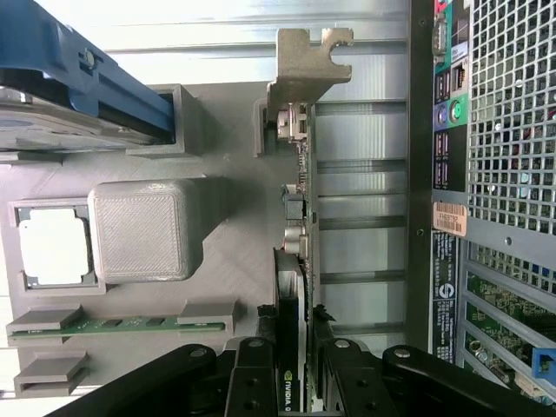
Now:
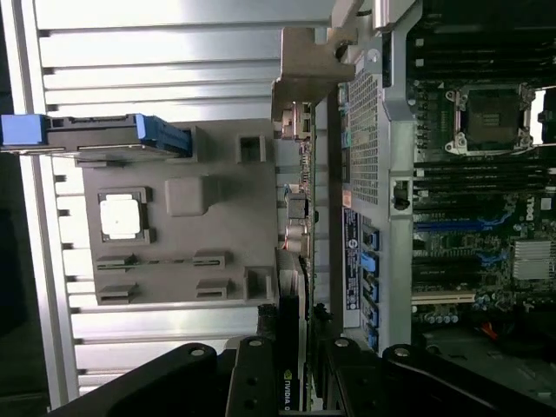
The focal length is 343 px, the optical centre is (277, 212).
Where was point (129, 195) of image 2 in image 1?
[70, 211]
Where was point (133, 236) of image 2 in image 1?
[78, 280]
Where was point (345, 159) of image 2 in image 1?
[446, 149]
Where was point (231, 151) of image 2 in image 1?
[246, 135]
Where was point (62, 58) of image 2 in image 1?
out of view
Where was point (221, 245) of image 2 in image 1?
[229, 291]
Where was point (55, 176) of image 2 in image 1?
out of view
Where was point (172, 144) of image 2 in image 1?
[125, 110]
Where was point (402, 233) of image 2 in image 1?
out of view
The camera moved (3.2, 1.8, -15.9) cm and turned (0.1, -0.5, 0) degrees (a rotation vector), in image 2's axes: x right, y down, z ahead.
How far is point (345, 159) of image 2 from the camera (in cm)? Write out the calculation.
Match in image 1: (446, 149)
Lens distortion: small
Without the rotation = (446, 149) rotated by (-0.1, 0.5, 0) degrees = (450, 149)
Disparity in x = 450 - 345 = 105 px
Pixels from centre = 450 - 277 = 173 px
Depth = (focal length * move right - pixels from centre * move ahead) / disparity = (343 * 3.2 - 173 * (-15.9)) / 105 = (1097.6 - (-2750.7)) / 105 = 3848.3 / 105 = 36.7 cm
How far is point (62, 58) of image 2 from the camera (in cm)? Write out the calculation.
Match in image 1: out of view, so can't triangulate
Depth ≈ 38.1 cm
